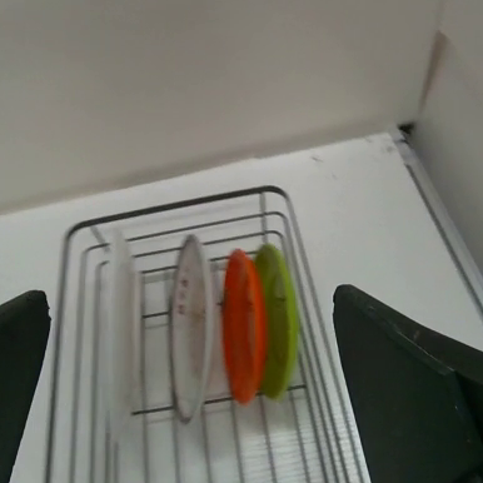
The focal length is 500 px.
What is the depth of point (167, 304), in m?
0.597
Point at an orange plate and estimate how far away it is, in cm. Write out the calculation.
Pixel: (243, 308)
Opposite edges: (244, 253), (244, 403)
Size in pixels = 403 - 253 = 150 px
True size ≈ 14.2 cm
Distance from the camera = focal length × true size / size in pixels = 500 × 14.2 / 150 = 47.3 cm
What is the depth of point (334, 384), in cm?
50.8
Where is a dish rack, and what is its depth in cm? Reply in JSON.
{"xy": [268, 464], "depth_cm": 47.5}
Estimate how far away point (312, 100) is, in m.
0.657
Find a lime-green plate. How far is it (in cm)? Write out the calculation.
Pixel: (270, 264)
Opposite edges: (274, 246), (281, 392)
Size in pixels = √((281 - 274)² + (392 - 246)²) = 146 px
True size ≈ 13.3 cm
Distance from the camera = focal length × true size / size in pixels = 500 × 13.3 / 146 = 45.5 cm
